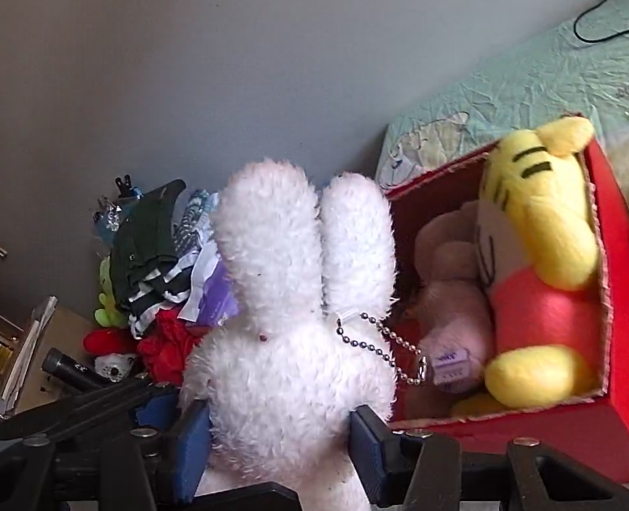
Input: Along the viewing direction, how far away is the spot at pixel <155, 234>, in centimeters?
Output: The camera is 84.4 cm from the spot at pixel <155, 234>.
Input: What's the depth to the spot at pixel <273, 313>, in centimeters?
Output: Depth: 13.6 cm.
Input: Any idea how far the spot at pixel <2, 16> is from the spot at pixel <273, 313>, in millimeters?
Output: Best guess: 1026 mm.
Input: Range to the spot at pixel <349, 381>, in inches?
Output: Estimated at 5.3 in.
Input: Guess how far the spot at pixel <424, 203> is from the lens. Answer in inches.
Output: 14.5 in, roughly.
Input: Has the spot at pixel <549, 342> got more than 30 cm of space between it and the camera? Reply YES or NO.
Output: NO
